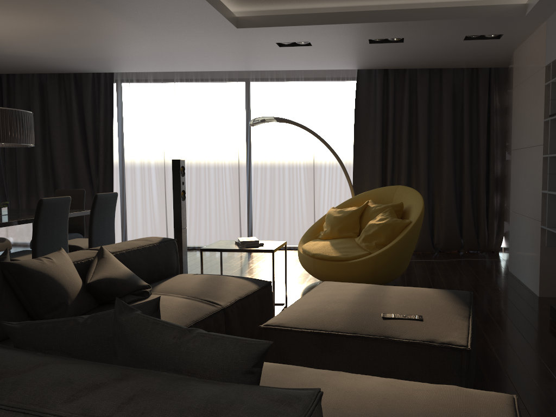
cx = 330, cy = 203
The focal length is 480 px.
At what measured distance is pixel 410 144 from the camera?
658cm

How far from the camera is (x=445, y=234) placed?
21.8 feet

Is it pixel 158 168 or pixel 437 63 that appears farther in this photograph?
pixel 158 168

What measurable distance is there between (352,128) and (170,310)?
4.79 meters

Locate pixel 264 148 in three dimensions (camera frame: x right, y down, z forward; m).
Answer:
(-0.95, -0.80, 6.91)

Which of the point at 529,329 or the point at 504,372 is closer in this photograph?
the point at 504,372

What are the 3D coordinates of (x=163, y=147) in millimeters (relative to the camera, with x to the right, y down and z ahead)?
(-2443, -815, 6974)

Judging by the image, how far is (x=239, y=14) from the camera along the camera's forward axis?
180 inches

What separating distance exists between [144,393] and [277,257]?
5.38m

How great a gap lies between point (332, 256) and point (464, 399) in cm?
290

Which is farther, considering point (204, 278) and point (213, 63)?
point (213, 63)

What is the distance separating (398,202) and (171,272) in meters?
2.50

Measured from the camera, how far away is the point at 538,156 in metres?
4.46

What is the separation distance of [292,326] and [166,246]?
1546mm

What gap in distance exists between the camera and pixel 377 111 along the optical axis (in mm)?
6444

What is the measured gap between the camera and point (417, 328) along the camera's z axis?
2.34 m

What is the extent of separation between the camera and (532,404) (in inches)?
94.9

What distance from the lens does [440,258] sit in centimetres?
631

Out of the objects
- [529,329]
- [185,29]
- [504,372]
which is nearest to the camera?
[504,372]

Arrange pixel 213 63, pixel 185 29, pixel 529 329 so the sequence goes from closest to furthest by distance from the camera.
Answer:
1. pixel 529 329
2. pixel 185 29
3. pixel 213 63

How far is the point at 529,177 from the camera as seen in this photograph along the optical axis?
4.74m

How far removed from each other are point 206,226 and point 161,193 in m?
0.81

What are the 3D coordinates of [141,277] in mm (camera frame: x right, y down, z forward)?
(-1277, 496, 3225)
